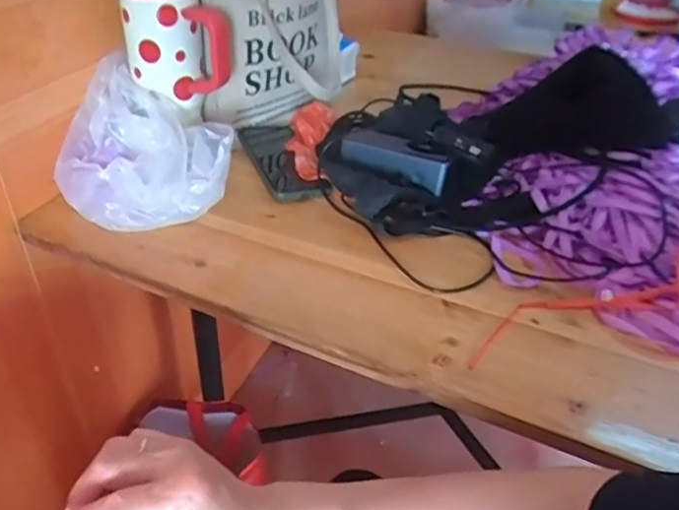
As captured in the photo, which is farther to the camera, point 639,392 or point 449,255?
point 449,255

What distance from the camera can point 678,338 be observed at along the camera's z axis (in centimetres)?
52.7

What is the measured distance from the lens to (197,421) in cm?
99.6

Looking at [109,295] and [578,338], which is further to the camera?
[109,295]

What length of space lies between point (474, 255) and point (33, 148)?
547 millimetres

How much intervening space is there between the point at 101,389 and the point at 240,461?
0.919 feet

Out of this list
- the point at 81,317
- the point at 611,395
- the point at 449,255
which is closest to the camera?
the point at 611,395

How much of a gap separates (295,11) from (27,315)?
0.506 m

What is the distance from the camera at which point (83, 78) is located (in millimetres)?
705

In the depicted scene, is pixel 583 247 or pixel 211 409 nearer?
pixel 583 247

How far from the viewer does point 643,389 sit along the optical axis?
0.483 meters

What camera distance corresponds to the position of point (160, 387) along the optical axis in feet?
3.252

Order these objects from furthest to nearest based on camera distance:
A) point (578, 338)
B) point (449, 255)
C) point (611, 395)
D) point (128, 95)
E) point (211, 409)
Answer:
point (211, 409) > point (128, 95) > point (449, 255) > point (578, 338) > point (611, 395)

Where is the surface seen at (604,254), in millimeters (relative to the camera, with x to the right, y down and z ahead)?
(259, -1, 593)

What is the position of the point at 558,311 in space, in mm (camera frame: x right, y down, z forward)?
(201, 52, 554)

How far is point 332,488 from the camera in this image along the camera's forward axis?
0.400 m

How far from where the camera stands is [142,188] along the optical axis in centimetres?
59.8

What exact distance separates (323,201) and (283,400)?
75.7cm

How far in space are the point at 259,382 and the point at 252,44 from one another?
80.7 centimetres

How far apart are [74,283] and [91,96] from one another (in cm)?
23.9

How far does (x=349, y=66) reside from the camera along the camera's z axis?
0.983 metres

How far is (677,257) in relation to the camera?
583 mm

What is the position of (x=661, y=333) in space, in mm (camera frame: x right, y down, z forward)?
(280, 68, 530)
